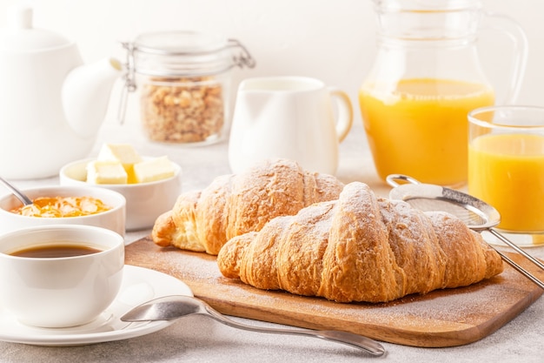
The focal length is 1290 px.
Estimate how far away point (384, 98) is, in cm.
94.5
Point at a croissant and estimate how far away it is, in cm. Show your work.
Location: (361, 250)
Opposite edges: (220, 252), (494, 250)
Apparent size = sqrt((494 - 220)^2 + (252 - 250)^2) = 274 px
True size: about 15.5 cm
Depth = focal length * true size / apparent size = 1290 * 15.5 / 274 = 73.0 cm
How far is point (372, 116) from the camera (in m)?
0.957
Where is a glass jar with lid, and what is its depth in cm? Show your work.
Location: (183, 84)
Opposite edges: (180, 31), (187, 143)
Apparent size = sqrt((187 - 180)^2 + (143 - 31)^2) = 112 px
True size: about 9.3 cm
Depth = focal length * true size / apparent size = 1290 * 9.3 / 112 = 107.1 cm
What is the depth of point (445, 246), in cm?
74.0
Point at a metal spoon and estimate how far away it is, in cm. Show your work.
Location: (202, 308)
Opposite edges: (126, 313), (384, 350)
Apparent size = sqrt((384 - 126)^2 + (350 - 313)^2) = 261 px
True size: about 14.1 cm
Depth = focal length * true size / apparent size = 1290 * 14.1 / 261 = 69.7 cm
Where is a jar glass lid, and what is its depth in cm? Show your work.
Location: (179, 43)
Opposite edges: (134, 43), (227, 43)
Apparent size = 227 - 134 = 93 px
True size: about 8.0 cm
Depth = focal length * true size / apparent size = 1290 * 8.0 / 93 = 111.0 cm
